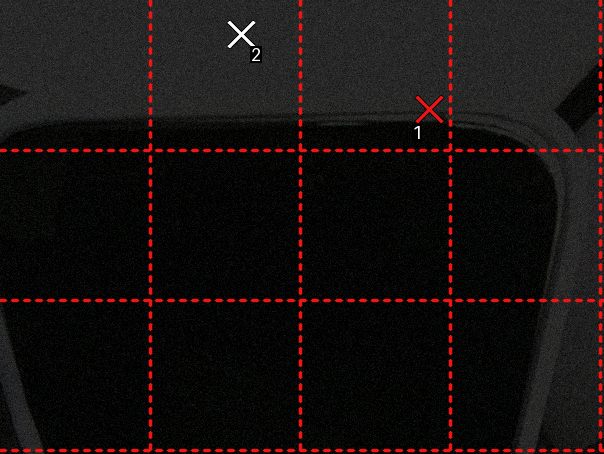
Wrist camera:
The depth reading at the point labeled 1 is 68 millimetres.
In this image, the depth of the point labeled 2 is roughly 595 millimetres.
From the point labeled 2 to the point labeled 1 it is 563 millimetres.
